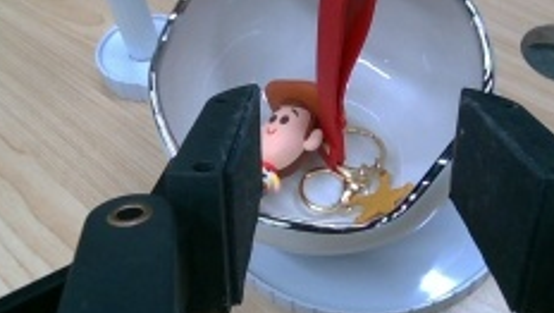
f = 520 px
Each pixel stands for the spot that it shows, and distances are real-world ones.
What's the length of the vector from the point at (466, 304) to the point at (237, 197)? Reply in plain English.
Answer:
It's about 184 mm.
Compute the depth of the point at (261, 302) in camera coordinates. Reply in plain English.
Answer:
Approximately 243 mm.
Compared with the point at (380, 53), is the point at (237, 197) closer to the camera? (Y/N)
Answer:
Y.
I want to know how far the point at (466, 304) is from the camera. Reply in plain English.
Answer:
About 232 mm from the camera.
